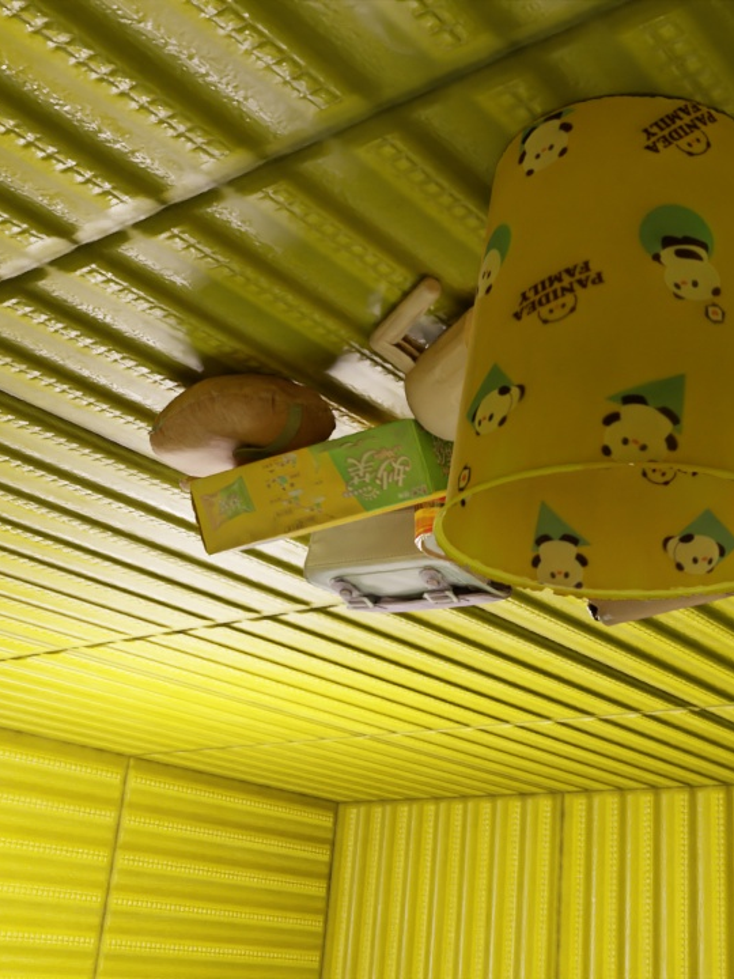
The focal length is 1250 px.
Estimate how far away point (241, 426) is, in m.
1.11
